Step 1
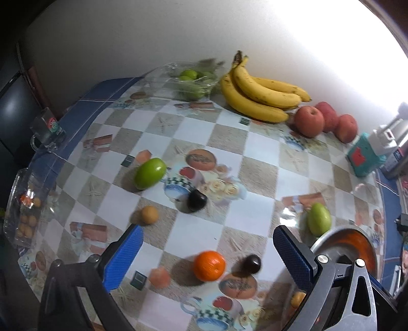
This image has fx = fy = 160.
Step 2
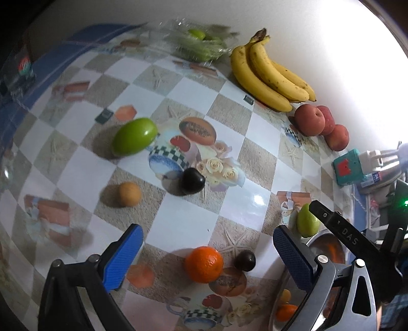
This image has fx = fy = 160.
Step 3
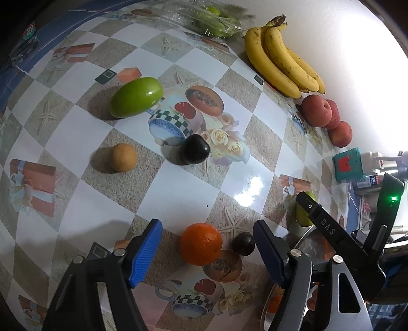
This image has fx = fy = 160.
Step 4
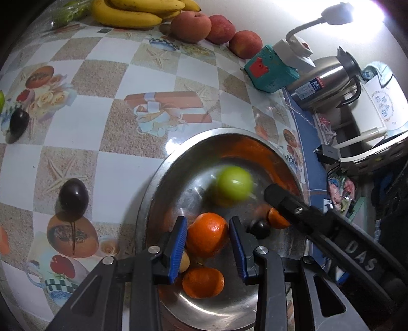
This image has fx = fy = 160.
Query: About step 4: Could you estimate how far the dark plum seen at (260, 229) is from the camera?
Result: 6.6 inches
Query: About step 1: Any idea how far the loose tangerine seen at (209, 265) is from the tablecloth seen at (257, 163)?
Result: 7.2 inches
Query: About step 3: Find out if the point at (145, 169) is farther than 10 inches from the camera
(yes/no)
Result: No
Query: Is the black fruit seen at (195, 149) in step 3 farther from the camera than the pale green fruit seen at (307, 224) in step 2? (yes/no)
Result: No
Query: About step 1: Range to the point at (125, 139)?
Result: 11.3 inches
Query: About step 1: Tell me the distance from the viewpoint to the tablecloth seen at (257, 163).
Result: 10.2 inches
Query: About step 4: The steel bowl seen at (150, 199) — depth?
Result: 4.1 inches
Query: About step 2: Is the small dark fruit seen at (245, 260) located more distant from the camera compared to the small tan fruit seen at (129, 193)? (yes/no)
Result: Yes
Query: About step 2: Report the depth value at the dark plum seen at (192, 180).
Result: 6.5 inches
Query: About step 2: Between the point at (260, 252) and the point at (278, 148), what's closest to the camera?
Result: The point at (260, 252)
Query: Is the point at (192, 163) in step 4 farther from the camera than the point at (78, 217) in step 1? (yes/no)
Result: No
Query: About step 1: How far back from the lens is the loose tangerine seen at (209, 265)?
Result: 6.2 inches
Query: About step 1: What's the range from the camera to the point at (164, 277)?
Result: 6.9 inches
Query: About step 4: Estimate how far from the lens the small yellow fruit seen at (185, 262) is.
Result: 4.6 inches
